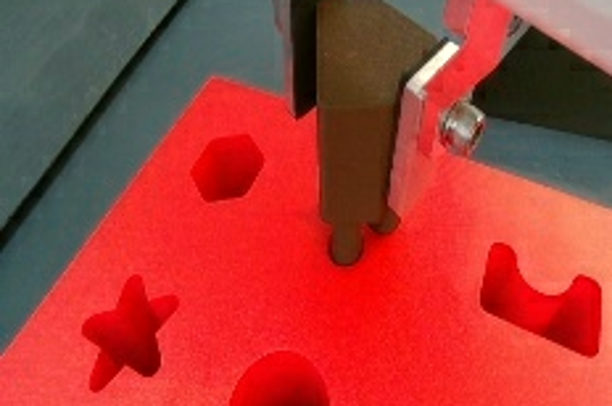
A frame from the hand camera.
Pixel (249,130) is 5 cm above the table.
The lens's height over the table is 19 cm.
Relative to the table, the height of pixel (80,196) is 0 cm.
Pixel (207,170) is 4 cm above the table.
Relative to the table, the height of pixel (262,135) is 5 cm.
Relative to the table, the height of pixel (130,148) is 0 cm.
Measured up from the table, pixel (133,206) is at 5 cm.
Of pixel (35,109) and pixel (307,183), pixel (307,183) is higher.
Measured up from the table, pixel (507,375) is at 5 cm.
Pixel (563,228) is 5 cm above the table.
